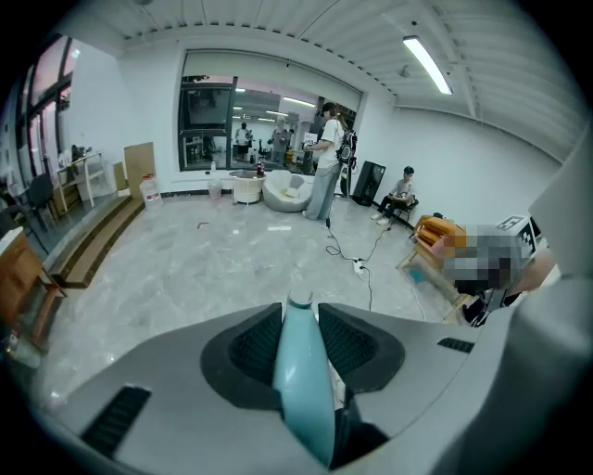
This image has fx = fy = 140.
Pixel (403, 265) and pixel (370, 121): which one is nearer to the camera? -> pixel (403, 265)
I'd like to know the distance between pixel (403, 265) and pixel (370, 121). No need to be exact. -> 3.1 m
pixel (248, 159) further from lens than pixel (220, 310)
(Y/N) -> Y
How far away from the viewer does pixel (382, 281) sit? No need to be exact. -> 1.3 m
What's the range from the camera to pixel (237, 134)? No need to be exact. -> 2.1 m
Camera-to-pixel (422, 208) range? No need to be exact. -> 2.3 m
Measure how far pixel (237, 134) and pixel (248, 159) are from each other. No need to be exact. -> 0.5 m
